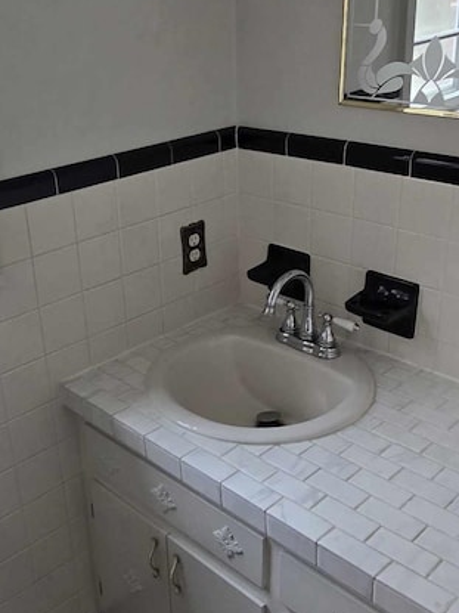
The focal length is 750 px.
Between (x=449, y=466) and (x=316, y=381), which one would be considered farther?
(x=316, y=381)

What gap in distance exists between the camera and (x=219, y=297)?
2.08 metres

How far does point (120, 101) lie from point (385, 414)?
2.98ft

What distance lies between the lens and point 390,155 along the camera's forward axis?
1.67 m

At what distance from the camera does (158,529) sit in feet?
5.47

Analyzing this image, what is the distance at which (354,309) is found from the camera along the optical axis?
1.79 m

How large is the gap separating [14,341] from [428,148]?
99 cm

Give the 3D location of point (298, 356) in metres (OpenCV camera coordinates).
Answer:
(0.17, 0.12, 1.84)

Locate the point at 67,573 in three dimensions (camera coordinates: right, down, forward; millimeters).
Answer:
(-423, 695, 1924)

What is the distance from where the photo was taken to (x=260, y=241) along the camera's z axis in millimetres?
2017

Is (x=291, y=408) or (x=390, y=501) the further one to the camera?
(x=291, y=408)

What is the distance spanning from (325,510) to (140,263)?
78 cm

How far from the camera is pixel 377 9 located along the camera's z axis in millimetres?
1587

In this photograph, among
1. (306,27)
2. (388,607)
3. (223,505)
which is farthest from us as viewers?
(306,27)

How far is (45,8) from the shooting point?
4.93 feet

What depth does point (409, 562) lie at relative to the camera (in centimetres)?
124

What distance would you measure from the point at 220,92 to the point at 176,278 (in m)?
0.48

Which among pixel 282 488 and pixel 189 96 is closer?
pixel 282 488

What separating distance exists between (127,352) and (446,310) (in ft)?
2.51

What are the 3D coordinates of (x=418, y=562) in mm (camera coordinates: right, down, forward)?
(304, 414, 1240)

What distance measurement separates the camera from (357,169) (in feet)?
5.71

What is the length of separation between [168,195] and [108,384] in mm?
487

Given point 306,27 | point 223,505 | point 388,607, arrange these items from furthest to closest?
1. point 306,27
2. point 223,505
3. point 388,607
